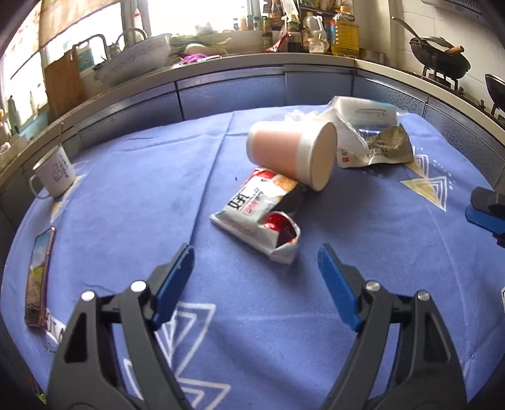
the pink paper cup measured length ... 96 mm.
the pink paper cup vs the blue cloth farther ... The pink paper cup.
